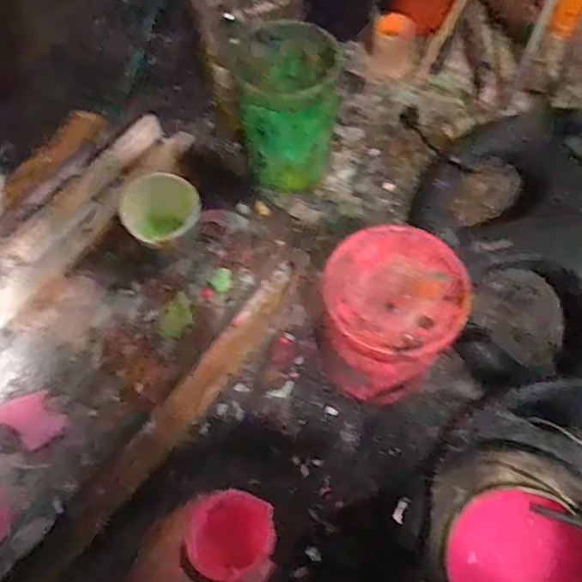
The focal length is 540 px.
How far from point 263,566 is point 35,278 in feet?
1.368

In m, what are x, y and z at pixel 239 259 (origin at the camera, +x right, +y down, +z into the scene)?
(-0.067, -0.041, 0.706)

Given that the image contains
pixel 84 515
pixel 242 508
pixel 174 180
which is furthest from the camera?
pixel 174 180

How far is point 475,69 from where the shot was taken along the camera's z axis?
877 millimetres

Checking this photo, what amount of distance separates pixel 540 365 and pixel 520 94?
44.8cm

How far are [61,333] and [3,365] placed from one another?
73 millimetres

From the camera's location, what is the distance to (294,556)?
57.4 cm

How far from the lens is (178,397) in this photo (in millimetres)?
635

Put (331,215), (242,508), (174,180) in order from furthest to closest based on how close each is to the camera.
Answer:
(331,215), (174,180), (242,508)

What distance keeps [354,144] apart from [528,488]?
0.549 m

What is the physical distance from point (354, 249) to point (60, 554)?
43.6 centimetres

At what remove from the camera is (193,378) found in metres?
0.646

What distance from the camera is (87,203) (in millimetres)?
722

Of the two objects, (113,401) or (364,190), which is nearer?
(113,401)

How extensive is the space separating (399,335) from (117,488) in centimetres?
35.6

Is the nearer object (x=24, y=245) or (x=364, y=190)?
(x=24, y=245)

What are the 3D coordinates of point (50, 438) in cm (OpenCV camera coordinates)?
(-26.7, 16.3, 59.6)

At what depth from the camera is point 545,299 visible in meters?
0.670

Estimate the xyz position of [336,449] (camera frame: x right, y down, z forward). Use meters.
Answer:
(0.053, 0.181, 0.615)

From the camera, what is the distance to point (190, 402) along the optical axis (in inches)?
24.96

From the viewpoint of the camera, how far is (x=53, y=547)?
0.558 metres

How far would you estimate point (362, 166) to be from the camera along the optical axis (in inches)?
32.66
